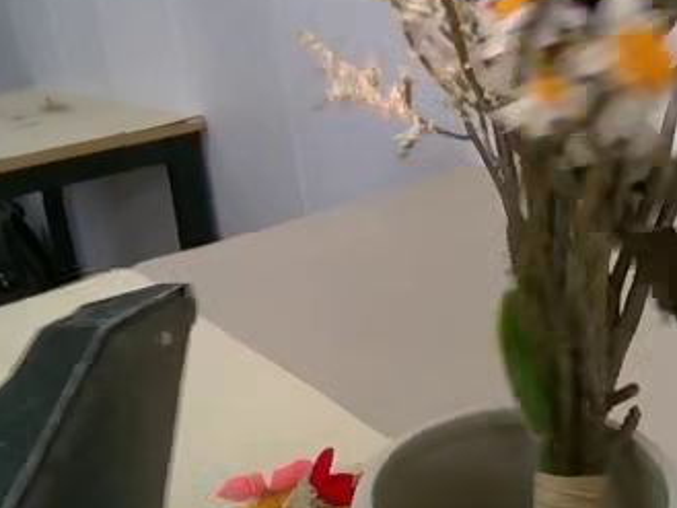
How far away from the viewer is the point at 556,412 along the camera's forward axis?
0.16 m

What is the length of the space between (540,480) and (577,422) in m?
0.02

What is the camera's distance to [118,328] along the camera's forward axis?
0.08 metres

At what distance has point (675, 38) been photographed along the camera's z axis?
0.401 feet

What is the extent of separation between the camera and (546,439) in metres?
0.16

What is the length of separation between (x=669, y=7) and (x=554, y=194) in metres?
0.04

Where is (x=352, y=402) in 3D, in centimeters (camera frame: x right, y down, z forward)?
(0.9, 8.6, 47.2)

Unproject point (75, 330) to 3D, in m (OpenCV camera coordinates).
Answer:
(-0.025, 0.007, 0.078)

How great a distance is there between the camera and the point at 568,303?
14.6 centimetres

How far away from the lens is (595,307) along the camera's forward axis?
0.481ft

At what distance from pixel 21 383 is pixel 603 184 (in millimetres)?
100

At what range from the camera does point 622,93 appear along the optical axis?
0.13 m

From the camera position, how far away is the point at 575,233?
0.14 meters

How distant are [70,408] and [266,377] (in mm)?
451

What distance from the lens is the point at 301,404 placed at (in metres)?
0.47

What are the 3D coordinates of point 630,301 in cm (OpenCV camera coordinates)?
(5.4, 0.9, 14.6)
